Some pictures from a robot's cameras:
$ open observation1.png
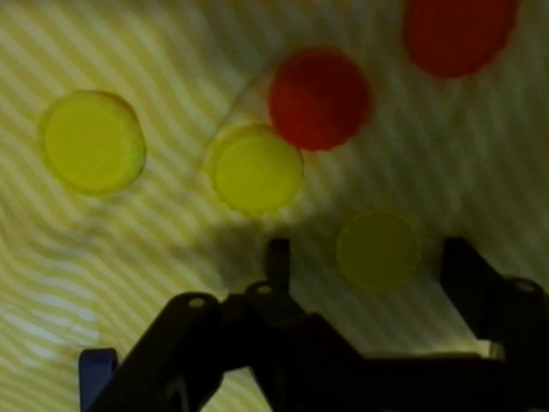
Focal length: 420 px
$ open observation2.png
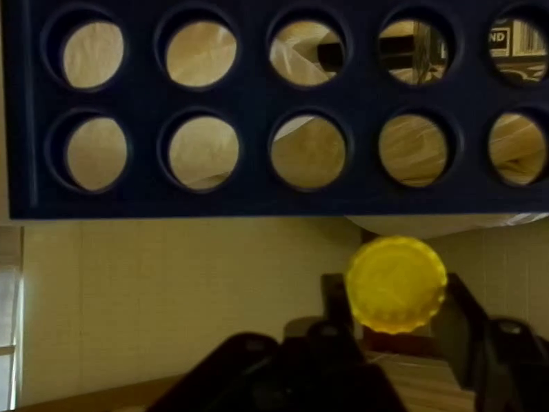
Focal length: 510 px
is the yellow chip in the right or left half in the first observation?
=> Left
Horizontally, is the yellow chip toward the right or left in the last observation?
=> Right
